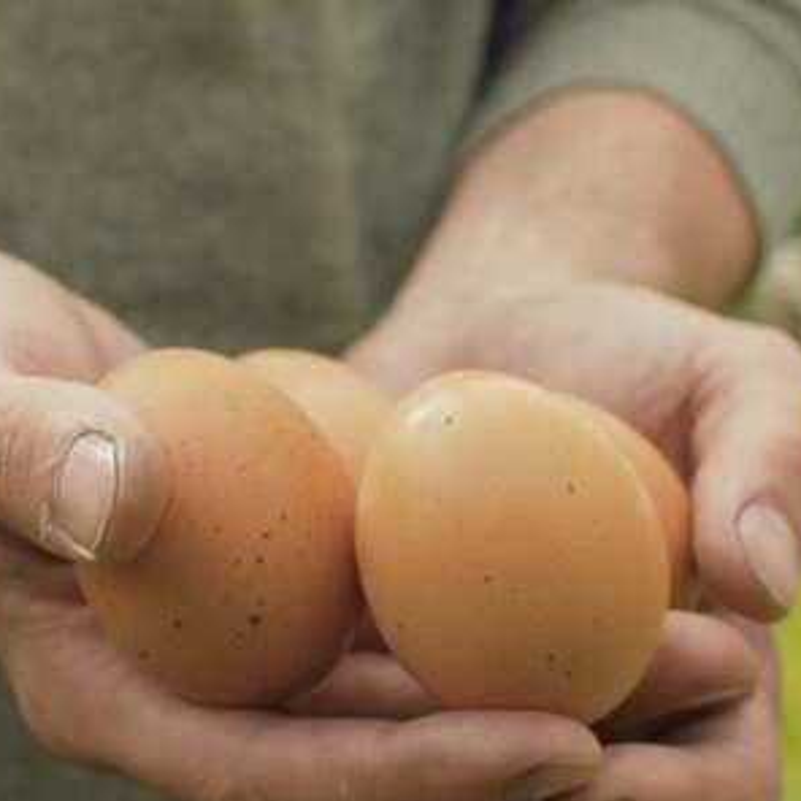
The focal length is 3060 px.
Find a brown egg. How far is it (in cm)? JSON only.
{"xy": [231, 539], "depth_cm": 45.9}
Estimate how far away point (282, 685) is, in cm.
47.0
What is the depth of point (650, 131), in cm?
61.1
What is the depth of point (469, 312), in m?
0.57
